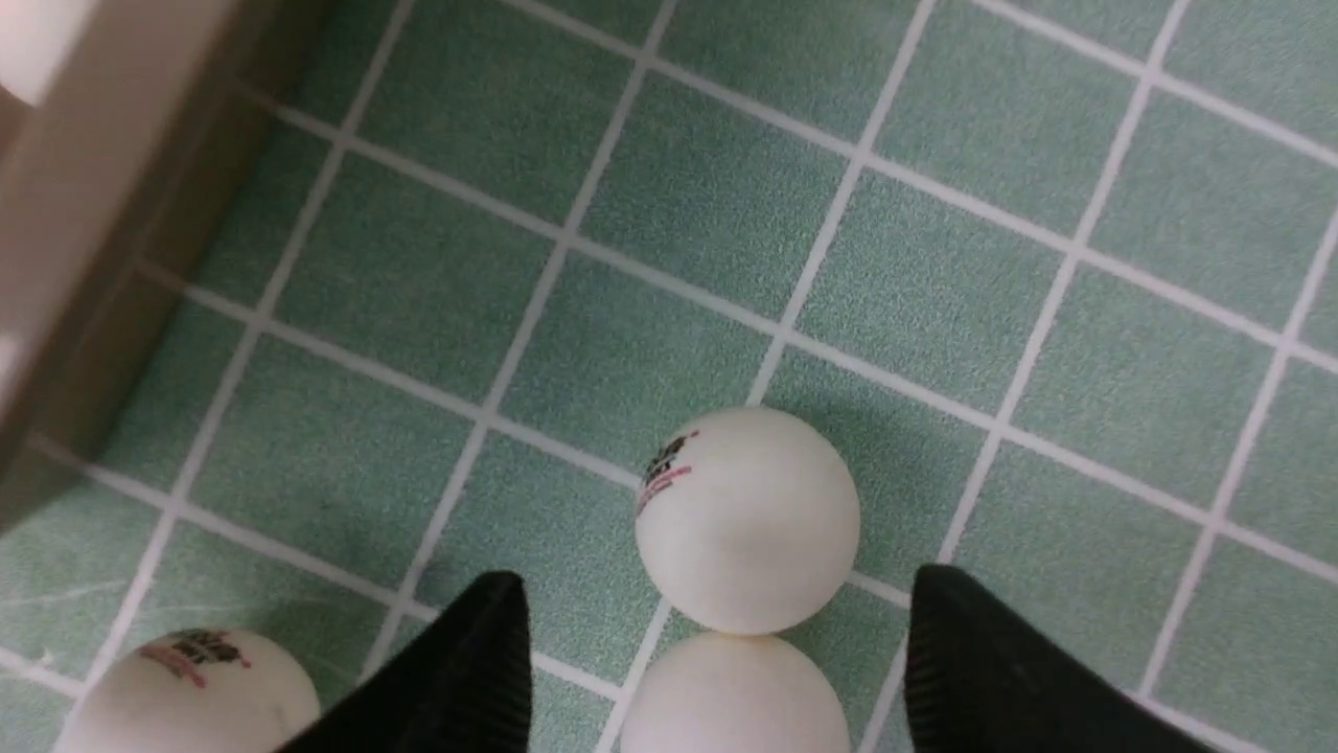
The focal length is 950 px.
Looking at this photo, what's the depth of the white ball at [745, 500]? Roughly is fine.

The camera is 16 centimeters from the white ball at [745, 500].

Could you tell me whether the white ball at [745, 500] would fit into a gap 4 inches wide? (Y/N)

Y

